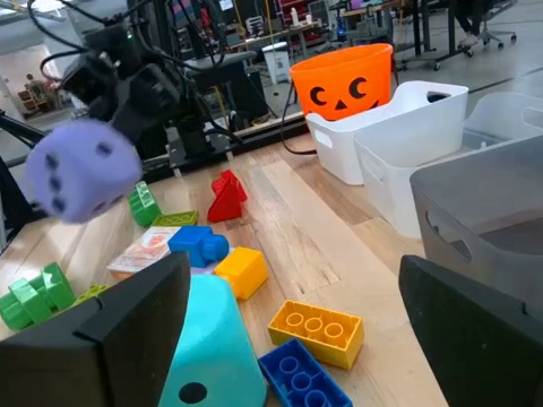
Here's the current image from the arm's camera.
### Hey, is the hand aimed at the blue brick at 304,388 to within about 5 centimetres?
Nope

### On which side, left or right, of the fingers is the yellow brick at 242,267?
Left

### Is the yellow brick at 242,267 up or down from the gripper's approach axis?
Down

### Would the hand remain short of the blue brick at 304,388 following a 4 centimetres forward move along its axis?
Yep

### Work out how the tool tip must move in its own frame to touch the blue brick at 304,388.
1.5 centimetres to the right, 13.0 centimetres down, 7.8 centimetres forward

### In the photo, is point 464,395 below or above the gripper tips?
Below

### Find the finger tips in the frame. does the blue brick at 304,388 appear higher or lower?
Lower

